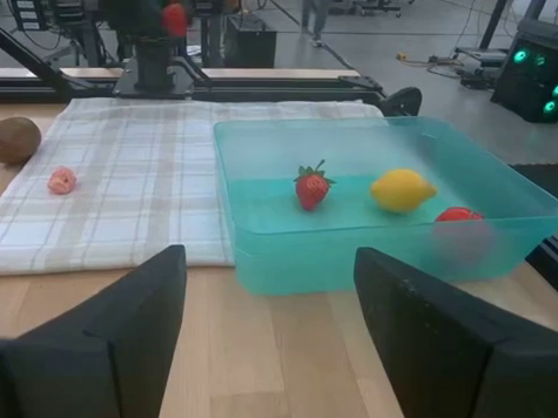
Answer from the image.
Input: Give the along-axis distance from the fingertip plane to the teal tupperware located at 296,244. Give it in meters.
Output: Approximately 0.139 meters
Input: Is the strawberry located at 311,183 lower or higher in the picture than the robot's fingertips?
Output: Higher
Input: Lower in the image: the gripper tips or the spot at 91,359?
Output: The spot at 91,359
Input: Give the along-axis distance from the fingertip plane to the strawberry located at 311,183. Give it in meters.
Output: Approximately 0.265 meters
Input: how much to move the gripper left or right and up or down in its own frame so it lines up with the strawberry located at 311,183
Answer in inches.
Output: Right 2.7 inches and down 2.1 inches
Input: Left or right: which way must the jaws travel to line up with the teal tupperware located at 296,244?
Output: Right
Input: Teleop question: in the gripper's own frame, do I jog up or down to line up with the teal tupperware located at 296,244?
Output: Down
